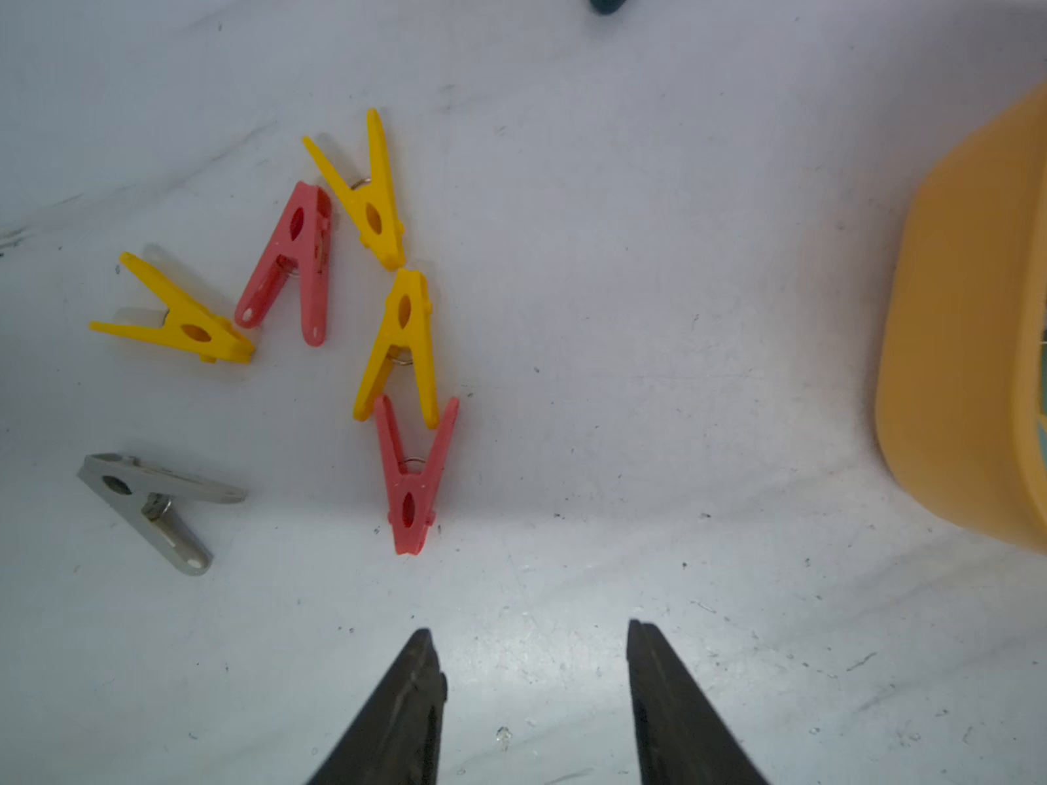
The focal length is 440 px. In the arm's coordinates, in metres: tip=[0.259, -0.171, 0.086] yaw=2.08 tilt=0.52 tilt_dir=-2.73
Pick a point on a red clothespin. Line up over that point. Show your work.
Red clothespin: at (300, 238)
Where the gripper would land: (509, 544)
Offset right in the image ≈ -0.076 m
Offset up in the image ≈ 0.106 m
Image right, in the arm's axes = (cos(yaw), sin(yaw)) = (cos(2.08), sin(2.08)) = (-0.487, 0.873)
Image up, in the arm's axes = (-sin(yaw), cos(yaw)) = (-0.873, -0.487)
Move = offset right × image right + offset up × image up = -0.076 × (-0.487, 0.873) + 0.106 × (-0.873, -0.487) = (-0.056, -0.118) m
New position = tip + move = (0.259, -0.171) + (-0.056, -0.118) = (0.203, -0.289) m
Length of the move = √((-0.056)² + (-0.118)²) = 0.131 m
Lined up to begin with (within 0.02 m)? 0.131 ≥ 0.02, so no
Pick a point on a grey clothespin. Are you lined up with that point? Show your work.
Grey clothespin: at (138, 486)
Where the gripper would land: (509, 544)
Offset right in the image ≈ -0.132 m
Offset up in the image ≈ 0.023 m
Image right, in the arm's axes = (cos(yaw), sin(yaw)) = (cos(2.08), sin(2.08)) = (-0.487, 0.873)
Image up, in the arm's axes = (-sin(yaw), cos(yaw)) = (-0.873, -0.487)
Move = offset right × image right + offset up × image up = -0.132 × (-0.487, 0.873) + 0.023 × (-0.873, -0.487) = (0.044, -0.126) m
New position = tip + move = (0.259, -0.171) + (0.044, -0.126) = (0.303, -0.297) m
Length of the move = √(0.044² + (-0.126)²) = 0.133 m
Lined up (within 0.02 m)? 0.133 ≥ 0.02, so no
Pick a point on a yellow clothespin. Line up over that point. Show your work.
Yellow clothespin: at (194, 331)
Where the gripper would land: (509, 544)
Offset right in the image ≈ -0.115 m
Offset up in the image ≈ 0.076 m
Image right, in the arm's axes = (cos(yaw), sin(yaw)) = (cos(2.08), sin(2.08)) = (-0.487, 0.873)
Image up, in the arm's axes = (-sin(yaw), cos(yaw)) = (-0.873, -0.487)
Move = offset right × image right + offset up × image up = -0.115 × (-0.487, 0.873) + 0.076 × (-0.873, -0.487) = (-0.010, -0.137) m
New position = tip + move = (0.259, -0.171) + (-0.010, -0.137) = (0.249, -0.308) m
Length of the move = √((-0.010)² + (-0.137)²) = 0.137 m
Lined up to begin with (within 0.02 m)? 0.137 ≥ 0.02, so no
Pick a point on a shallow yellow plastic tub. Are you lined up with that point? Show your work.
Shallow yellow plastic tub: at (958, 380)
Where the gripper would land: (509, 544)
Offset right in the image ≈ 0.125 m
Offset up in the image ≈ 0.054 m
Image right, in the arm's axes = (cos(yaw), sin(yaw)) = (cos(2.08), sin(2.08)) = (-0.487, 0.873)
Image up, in the arm's axes = (-sin(yaw), cos(yaw)) = (-0.873, -0.487)
Move = offset right × image right + offset up × image up = 0.125 × (-0.487, 0.873) + 0.054 × (-0.873, -0.487) = (-0.108, 0.083) m
New position = tip + move = (0.259, -0.171) + (-0.108, 0.083) = (0.151, -0.088) m
Length of the move = √((-0.108)² + 0.083²) = 0.136 m
Lined up (within 0.02 m)? 0.136 ≥ 0.02, so no
